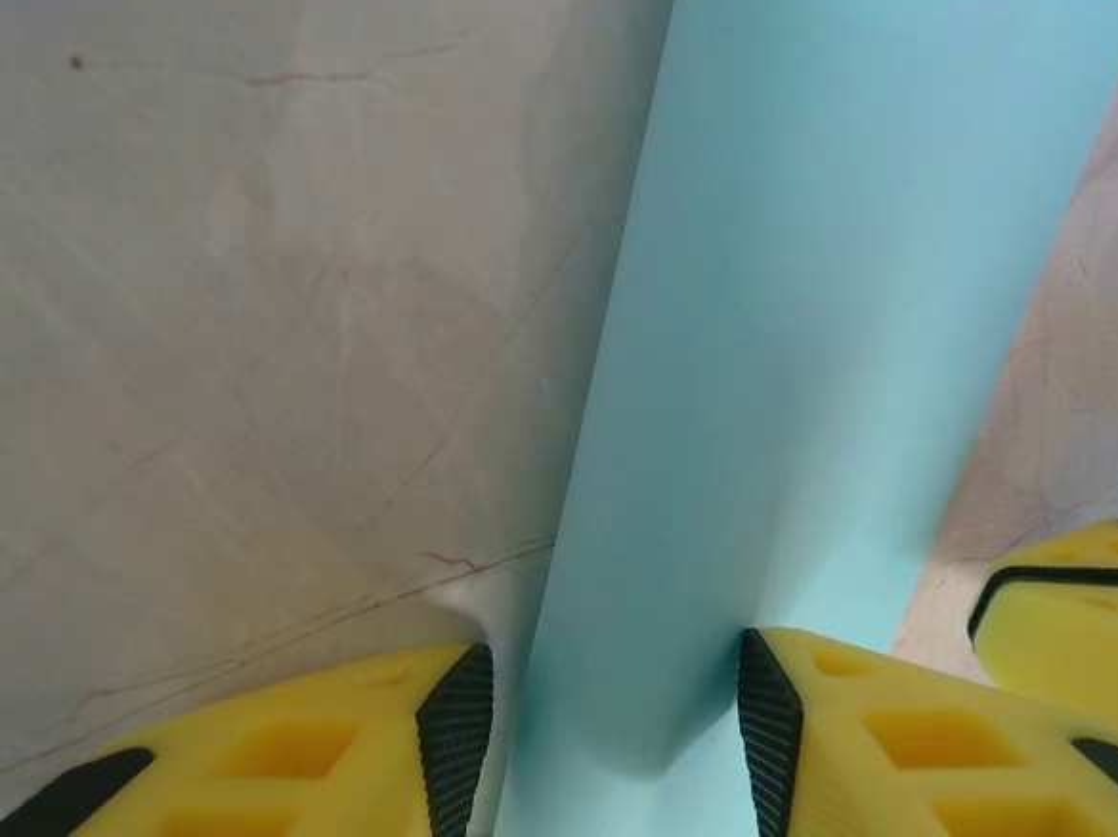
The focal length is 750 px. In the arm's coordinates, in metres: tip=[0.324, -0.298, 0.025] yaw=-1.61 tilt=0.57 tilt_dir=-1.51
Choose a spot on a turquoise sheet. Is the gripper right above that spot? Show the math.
Turquoise sheet: at (885, 90)
Spot straight below the gripper: (606, 663)
Gap right in the picture ≈ 0.039 m
Gap up in the picture ≈ 0.066 m
Picture right, in the arm's axes = (cos(yaw), sin(yaw)) = (cos(-1.61), sin(-1.61)) = (-0.039, -0.999)
Picture up, in the arm's axes = (-sin(yaw), cos(yaw)) = (0.999, -0.039)
Move = gap right * picture right + gap up * picture up = 0.039 * (-0.039, -0.999) + 0.066 * (0.999, -0.039) = (0.064, -0.042) m
Goal = tip + move = (0.324, -0.298) + (0.064, -0.042) = (0.388, -0.340) m
Length of the move = sqrt(0.064^2 + (-0.042)^2) = 0.077 m
Lined up (within 0.02 m)? 0.077 >= 0.02, so no
